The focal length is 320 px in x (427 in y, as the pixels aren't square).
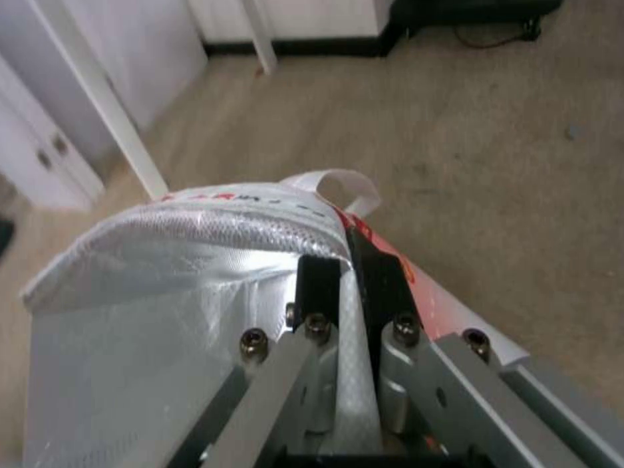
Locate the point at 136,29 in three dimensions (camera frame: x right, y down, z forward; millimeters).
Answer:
(-660, -576, 1206)

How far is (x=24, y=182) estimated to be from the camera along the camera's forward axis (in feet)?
3.554

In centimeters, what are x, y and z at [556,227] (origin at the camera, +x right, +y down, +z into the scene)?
(38.4, -0.8, 49.8)

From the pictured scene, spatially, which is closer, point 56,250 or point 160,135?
point 56,250

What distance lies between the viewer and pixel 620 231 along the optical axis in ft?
1.508

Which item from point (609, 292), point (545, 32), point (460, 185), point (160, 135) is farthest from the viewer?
point (160, 135)

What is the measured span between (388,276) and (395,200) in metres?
0.550

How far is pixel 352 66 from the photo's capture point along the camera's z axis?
38.44 inches

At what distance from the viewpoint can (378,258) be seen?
0.394ft

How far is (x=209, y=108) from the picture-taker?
1.192 meters

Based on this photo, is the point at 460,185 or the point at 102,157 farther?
the point at 102,157

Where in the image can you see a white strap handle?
(344,186)

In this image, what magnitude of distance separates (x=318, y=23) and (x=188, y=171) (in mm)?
537

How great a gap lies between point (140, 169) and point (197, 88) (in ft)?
1.754

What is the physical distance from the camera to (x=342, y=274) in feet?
0.384

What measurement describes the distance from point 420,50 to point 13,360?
3.992 feet

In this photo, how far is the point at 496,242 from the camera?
52.0 cm

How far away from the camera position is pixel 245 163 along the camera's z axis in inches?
35.91
